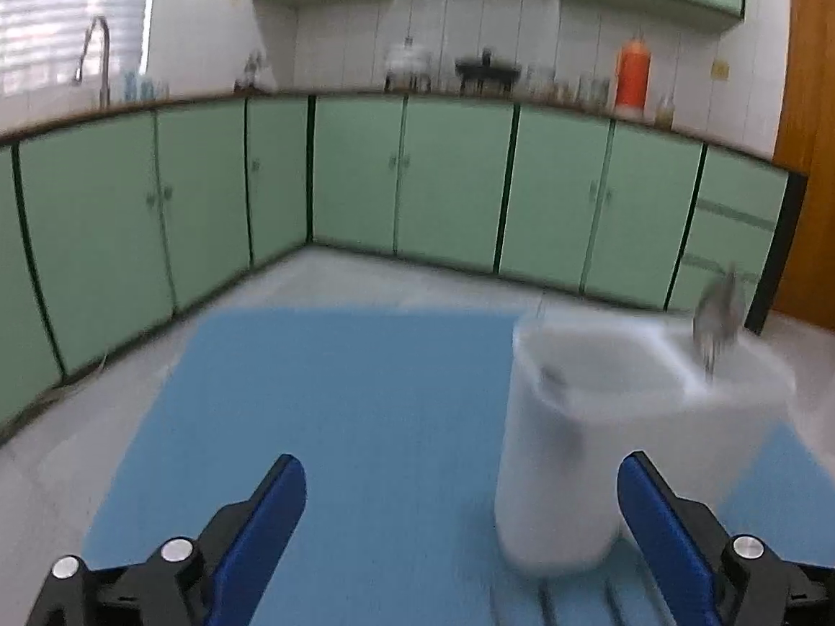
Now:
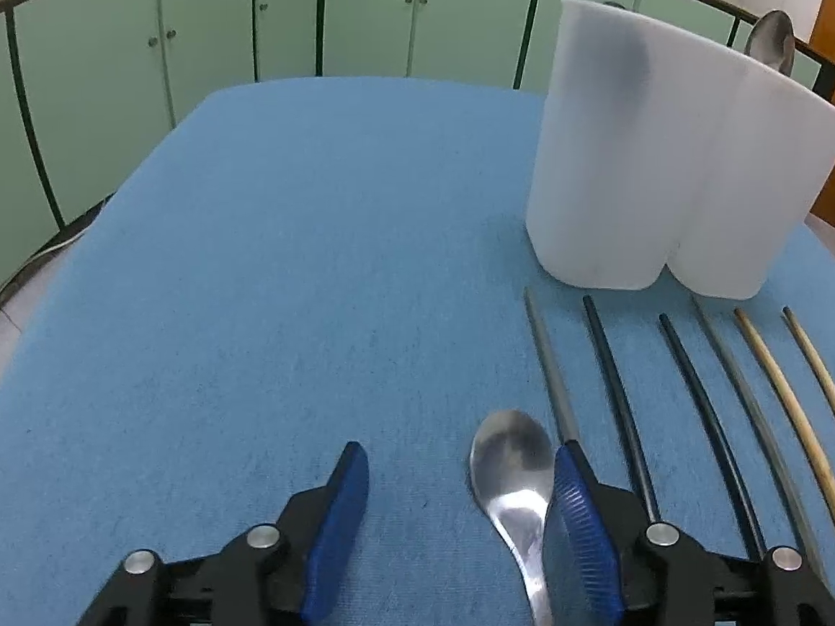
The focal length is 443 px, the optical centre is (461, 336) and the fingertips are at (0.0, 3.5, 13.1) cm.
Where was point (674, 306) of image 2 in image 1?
[621, 568]
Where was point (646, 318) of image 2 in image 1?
[596, 592]
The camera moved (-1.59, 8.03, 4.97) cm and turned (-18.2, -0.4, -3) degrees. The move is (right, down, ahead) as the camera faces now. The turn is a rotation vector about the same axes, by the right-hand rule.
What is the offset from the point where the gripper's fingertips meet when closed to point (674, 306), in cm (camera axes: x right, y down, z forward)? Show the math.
In image 1: (621, 568)
Lens distortion: too large to triangulate
Estimated depth ≈ 19.8 cm
Right of the camera ≈ 10.4 cm
Down from the camera ≈ -1.5 cm
Offset = (right, down, depth) - fingertips = (10.4, -1.5, 19.8) - (0.0, 3.5, 13.1) = (10.4, -5.0, 6.7) cm
If I closed now, would that point be between the fingertips? no
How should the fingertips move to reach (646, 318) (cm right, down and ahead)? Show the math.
In image 1: (596, 592)
Lens distortion: too large to triangulate
Estimated depth ≈ 18.9 cm
Right of the camera ≈ 8.4 cm
Down from the camera ≈ -0.8 cm
Offset = (right, down, depth) - fingertips = (8.4, -0.8, 18.9) - (0.0, 3.5, 13.1) = (8.4, -4.3, 5.8) cm
If I closed now, would that point be between the fingertips? no
